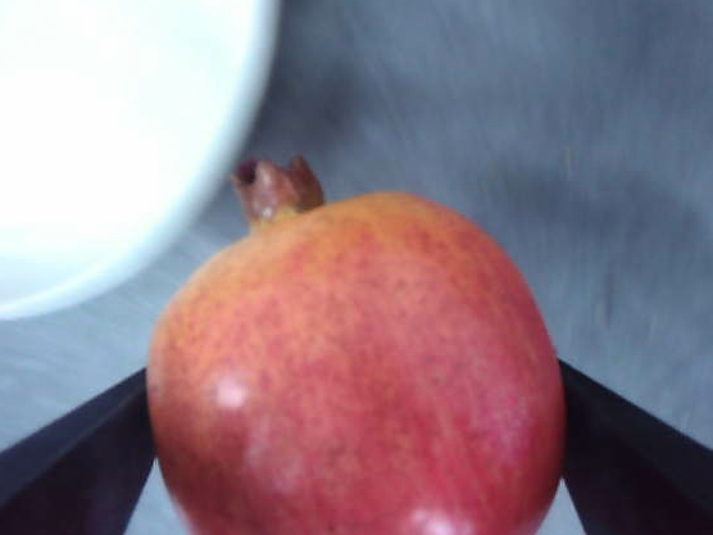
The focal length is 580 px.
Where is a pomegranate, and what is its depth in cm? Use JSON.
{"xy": [357, 372], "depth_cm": 7.9}
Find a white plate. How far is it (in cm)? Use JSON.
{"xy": [76, 103], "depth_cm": 17.8}
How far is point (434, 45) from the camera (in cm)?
16.6
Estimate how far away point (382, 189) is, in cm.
17.6
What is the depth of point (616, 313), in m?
0.18
